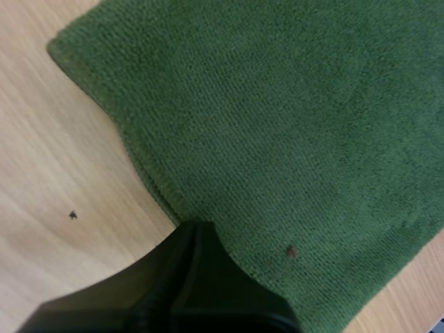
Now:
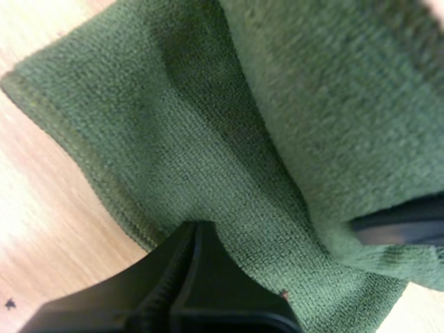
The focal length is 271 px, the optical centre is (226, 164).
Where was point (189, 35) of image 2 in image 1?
out of view
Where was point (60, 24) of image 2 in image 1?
out of view
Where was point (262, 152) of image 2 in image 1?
[283, 113]
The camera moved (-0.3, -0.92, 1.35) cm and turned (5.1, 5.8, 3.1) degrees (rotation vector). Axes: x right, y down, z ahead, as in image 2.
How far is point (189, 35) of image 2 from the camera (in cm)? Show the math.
Match in image 1: out of view, so can't triangulate
Depth by eye ≈ 11.2 cm
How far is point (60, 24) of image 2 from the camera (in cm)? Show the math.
Match in image 1: out of view, so can't triangulate
Depth by eye ≈ 10.1 cm
